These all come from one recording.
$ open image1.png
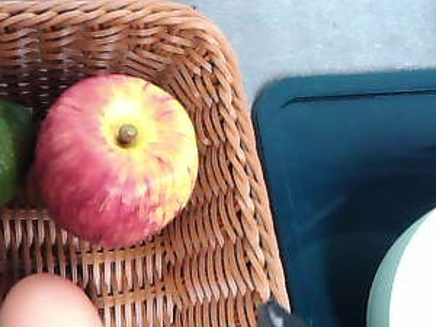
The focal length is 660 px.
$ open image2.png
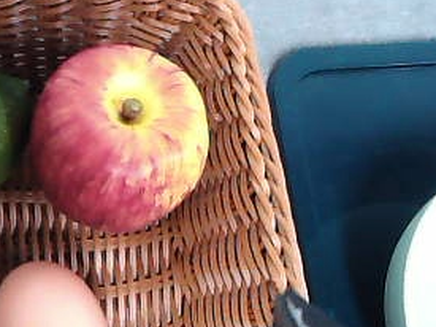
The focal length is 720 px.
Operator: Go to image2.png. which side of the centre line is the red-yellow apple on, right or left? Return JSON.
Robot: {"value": "left"}
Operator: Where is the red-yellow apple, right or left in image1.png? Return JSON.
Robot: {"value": "left"}
